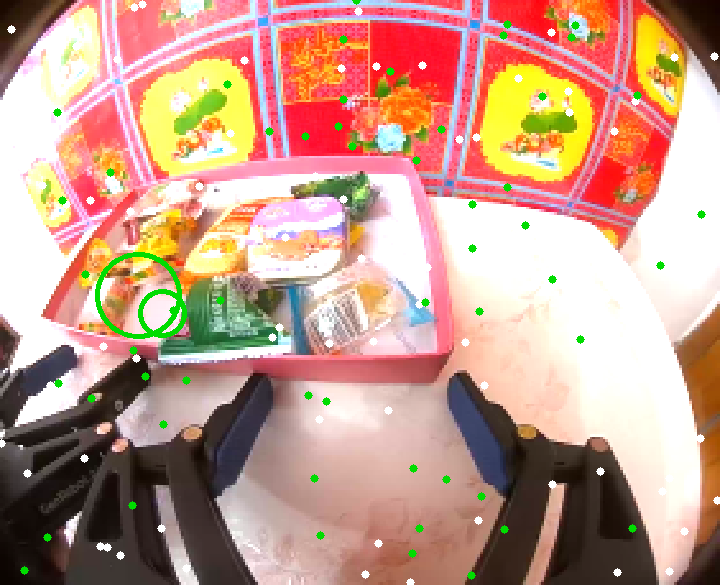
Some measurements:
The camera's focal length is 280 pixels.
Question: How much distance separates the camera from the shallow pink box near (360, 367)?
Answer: 0.102 m.

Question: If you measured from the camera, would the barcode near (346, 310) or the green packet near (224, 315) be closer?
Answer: The green packet.

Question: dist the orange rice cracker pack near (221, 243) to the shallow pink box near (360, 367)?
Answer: 0.109 m.

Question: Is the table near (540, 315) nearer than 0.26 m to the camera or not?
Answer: Yep.

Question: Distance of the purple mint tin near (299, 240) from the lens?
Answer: 0.141 m.

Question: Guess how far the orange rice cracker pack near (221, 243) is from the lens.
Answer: 0.144 m.

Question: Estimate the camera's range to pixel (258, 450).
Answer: 0.099 m.

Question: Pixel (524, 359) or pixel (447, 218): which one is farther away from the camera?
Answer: Pixel (447, 218).

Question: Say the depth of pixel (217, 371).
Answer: 0.119 m.

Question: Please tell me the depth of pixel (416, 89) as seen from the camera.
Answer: 0.155 m.

